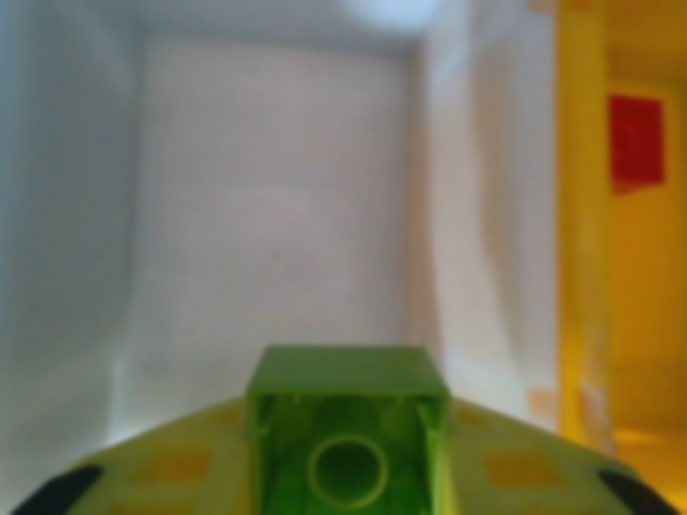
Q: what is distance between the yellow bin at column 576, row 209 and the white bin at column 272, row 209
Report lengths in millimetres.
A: 101 millimeters
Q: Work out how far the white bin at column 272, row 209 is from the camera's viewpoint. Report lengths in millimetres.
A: 163 millimeters
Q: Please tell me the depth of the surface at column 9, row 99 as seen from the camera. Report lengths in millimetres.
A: 86 millimeters
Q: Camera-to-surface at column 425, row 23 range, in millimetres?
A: 154 millimeters
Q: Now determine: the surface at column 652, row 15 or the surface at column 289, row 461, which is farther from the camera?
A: the surface at column 652, row 15
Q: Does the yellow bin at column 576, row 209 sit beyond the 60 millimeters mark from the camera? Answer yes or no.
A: yes
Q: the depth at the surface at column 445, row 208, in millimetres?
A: 149 millimeters
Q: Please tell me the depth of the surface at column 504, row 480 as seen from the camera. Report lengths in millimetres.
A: 63 millimeters
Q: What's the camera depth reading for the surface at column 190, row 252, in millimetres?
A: 158 millimeters
